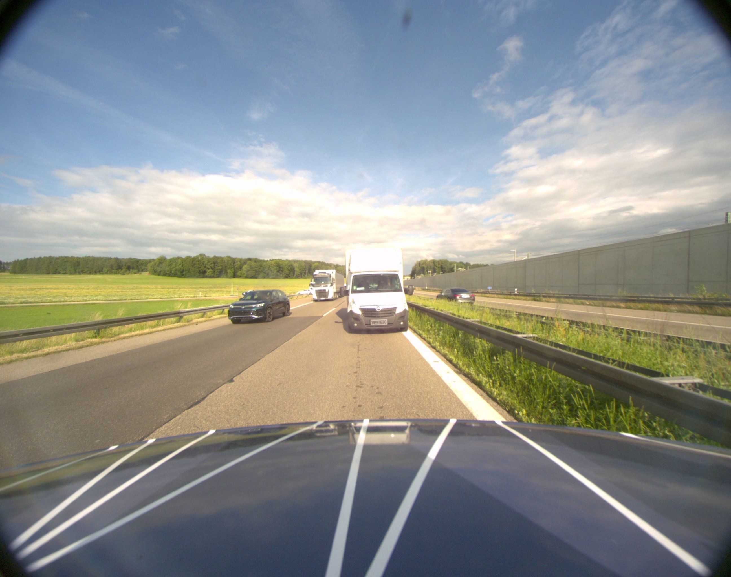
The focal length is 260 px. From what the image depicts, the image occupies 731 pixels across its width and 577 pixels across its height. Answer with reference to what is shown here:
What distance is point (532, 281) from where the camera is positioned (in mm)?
38431

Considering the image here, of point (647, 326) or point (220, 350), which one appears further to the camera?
point (647, 326)

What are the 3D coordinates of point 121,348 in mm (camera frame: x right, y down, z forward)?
(-7850, 1824, 8219)

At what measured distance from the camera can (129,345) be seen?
8.72 metres

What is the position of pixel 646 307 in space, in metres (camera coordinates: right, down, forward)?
(18.76, 1.06, 17.24)

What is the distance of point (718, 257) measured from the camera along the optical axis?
18.1m

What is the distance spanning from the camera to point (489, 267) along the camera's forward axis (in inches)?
2040

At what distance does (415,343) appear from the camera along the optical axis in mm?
7418

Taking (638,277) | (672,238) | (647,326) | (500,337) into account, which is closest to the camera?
(500,337)

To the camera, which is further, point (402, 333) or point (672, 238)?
point (672, 238)

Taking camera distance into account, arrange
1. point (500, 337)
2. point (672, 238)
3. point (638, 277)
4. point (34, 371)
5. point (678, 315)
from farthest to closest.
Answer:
1. point (638, 277)
2. point (672, 238)
3. point (678, 315)
4. point (34, 371)
5. point (500, 337)

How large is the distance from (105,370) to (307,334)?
5.33 meters

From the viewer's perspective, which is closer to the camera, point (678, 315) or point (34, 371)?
point (34, 371)

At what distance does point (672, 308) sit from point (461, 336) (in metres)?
19.3

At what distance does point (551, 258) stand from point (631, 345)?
37426 mm

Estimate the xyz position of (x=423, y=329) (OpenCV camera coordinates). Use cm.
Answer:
(181, 123, 820)

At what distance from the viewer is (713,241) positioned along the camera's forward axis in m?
18.4

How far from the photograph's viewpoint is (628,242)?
2433 cm

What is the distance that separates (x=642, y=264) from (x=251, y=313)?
3243 centimetres

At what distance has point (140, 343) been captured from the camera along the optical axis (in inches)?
347

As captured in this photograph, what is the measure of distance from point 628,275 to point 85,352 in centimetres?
3748

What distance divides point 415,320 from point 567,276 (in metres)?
31.8

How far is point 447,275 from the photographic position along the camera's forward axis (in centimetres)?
7866
